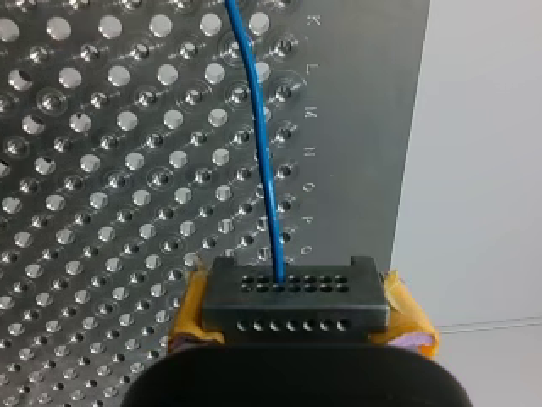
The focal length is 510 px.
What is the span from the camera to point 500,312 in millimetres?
1265

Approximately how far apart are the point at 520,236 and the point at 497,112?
38.7cm

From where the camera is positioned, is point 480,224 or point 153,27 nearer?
point 153,27

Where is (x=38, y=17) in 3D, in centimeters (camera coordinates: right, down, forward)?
(-9.1, -7.3, 20.6)

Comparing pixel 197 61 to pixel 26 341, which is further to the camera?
pixel 26 341

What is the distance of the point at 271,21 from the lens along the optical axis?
0.703ft

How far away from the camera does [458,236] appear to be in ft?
3.65

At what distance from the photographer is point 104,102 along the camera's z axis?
22.6 cm

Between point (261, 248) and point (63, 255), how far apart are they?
0.10 metres

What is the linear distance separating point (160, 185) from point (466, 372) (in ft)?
3.64

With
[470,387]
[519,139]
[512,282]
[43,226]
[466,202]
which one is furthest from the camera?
[512,282]

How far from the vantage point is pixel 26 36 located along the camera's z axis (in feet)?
0.69

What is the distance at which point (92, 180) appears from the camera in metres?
0.24

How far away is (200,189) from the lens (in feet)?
0.83

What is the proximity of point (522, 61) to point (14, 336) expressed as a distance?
0.81m

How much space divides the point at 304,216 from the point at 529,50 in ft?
2.29

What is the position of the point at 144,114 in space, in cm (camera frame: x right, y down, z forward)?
(-5.6, -3.9, 23.0)

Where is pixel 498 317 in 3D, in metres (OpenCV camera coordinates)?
(0.577, 0.290, 1.274)

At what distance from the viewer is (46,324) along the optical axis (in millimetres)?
289

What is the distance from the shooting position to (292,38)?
0.22 m

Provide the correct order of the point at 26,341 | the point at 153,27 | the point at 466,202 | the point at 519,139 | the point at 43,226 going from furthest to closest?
the point at 466,202 → the point at 519,139 → the point at 26,341 → the point at 43,226 → the point at 153,27

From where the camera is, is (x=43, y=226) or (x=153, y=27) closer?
(x=153, y=27)

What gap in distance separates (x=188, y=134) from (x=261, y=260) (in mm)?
82
